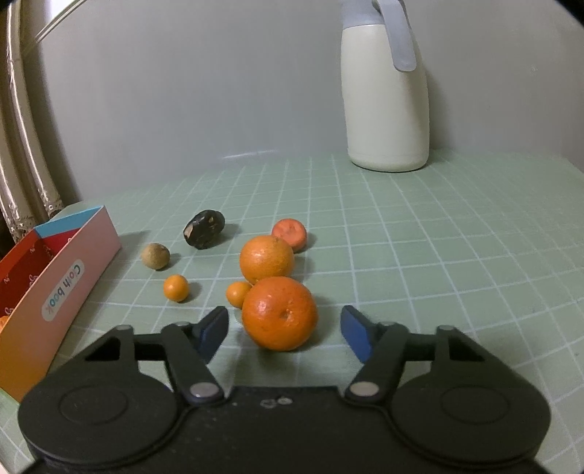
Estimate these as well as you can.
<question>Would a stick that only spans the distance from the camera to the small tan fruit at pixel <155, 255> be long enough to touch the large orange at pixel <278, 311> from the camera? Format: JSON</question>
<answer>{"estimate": "yes"}</answer>
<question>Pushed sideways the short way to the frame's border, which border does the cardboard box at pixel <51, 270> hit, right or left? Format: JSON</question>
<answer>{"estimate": "left"}</answer>
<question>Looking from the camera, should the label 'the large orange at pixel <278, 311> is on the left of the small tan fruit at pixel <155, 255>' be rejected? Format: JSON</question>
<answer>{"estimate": "yes"}</answer>
